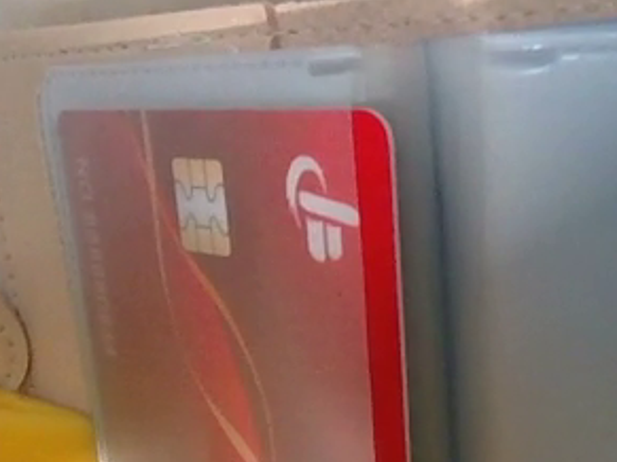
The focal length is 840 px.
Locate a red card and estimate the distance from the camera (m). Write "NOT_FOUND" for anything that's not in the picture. (244, 335), 0.10 meters
